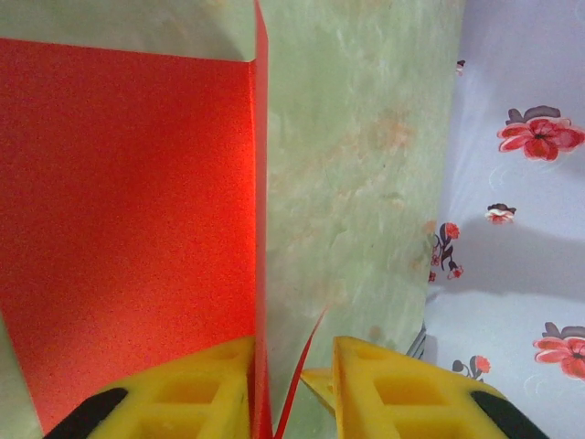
<question>How far off is the red paper at column 132, row 165 from the fingertips in each gripper direction?
(A) left: 5 centimetres, up: 3 centimetres and forward: 3 centimetres (B) right: 5 centimetres, up: 3 centimetres and forward: 3 centimetres (C) right: 5 centimetres, down: 3 centimetres and forward: 3 centimetres (D) left: 5 centimetres, down: 3 centimetres and forward: 3 centimetres</question>
<answer>A</answer>
